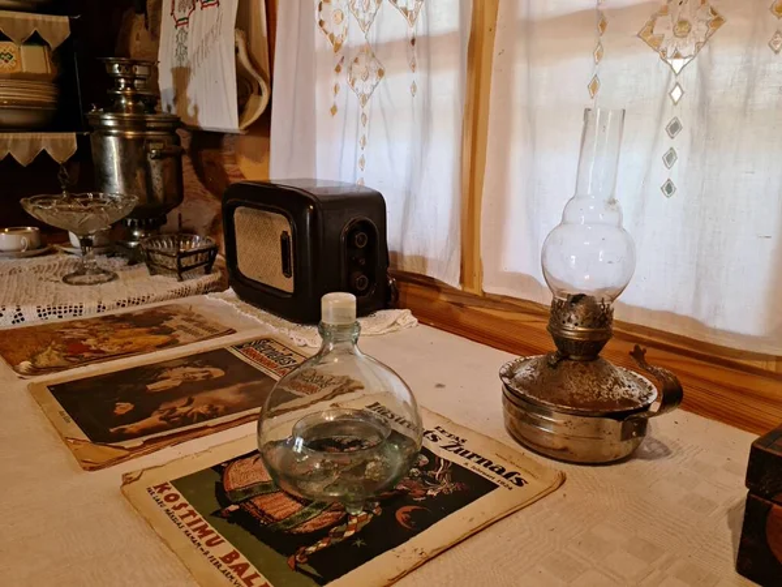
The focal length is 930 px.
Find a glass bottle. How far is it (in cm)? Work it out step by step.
Location: (339, 419)
Endpoints: (336, 500), (344, 294)
Size in the image = √((344 - 336)² + (500 - 294)²) = 206 px
Actual size ≈ 19.1 cm
Distance from the camera = focal length × actual size / size in the image = 930 × 19.1 / 206 = 86.2 cm
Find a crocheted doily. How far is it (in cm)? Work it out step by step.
Location: (312, 331)
Endpoints: (210, 298), (416, 324)
Size in the image = √((416 - 210)² + (324 - 298)²) = 208 px
Actual size ≈ 29.1 cm
Distance from the camera = focal length × actual size / size in the image = 930 × 29.1 / 208 = 130.1 cm
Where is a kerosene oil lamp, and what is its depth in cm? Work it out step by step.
Location: (581, 326)
Endpoints: (579, 462), (600, 110)
Size in the image = √((600 - 579)² + (462 - 110)²) = 353 px
Actual size ≈ 34.2 cm
Distance from the camera = focal length × actual size / size in the image = 930 × 34.2 / 353 = 90.1 cm
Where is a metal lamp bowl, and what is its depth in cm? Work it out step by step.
Location: (583, 424)
Endpoints: (506, 424), (680, 402)
Size in the image = √((680 - 506)² + (424 - 402)²) = 175 px
Actual size ≈ 16.7 cm
Distance from the camera = focal length × actual size / size in the image = 930 × 16.7 / 175 = 88.7 cm
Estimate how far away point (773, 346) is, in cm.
94.2
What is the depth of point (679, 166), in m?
0.985
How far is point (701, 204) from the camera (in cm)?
97.4
